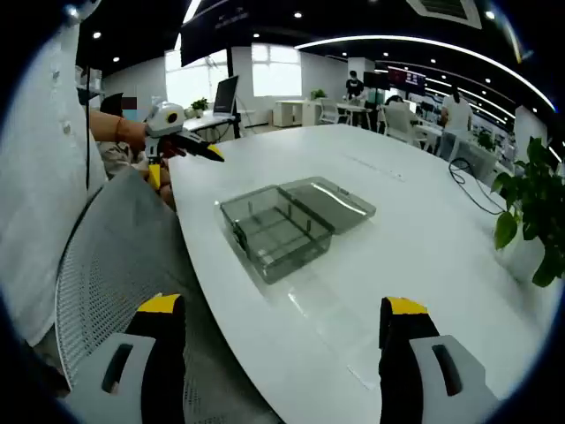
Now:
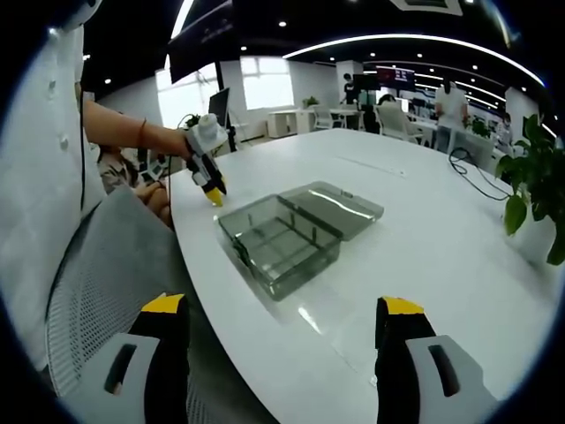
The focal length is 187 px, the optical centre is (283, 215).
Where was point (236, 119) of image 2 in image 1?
[242, 106]
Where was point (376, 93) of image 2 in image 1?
[385, 92]
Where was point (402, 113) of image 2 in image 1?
[408, 115]
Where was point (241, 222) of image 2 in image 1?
[241, 209]
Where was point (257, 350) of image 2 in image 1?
[248, 328]
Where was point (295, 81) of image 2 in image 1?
[305, 72]
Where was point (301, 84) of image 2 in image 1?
[311, 75]
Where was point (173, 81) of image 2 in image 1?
[183, 64]
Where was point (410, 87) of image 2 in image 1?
[420, 91]
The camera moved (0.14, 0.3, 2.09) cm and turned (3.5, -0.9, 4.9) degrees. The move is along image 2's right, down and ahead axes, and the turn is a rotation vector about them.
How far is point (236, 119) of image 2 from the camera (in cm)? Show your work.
Same point in image 1: (242, 106)
Lens distortion: too large to triangulate
Depth by eye ≈ 432.1 cm
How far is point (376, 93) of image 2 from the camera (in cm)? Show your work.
Same point in image 1: (385, 92)
Lens distortion: too large to triangulate
Depth by eye ≈ 275.1 cm
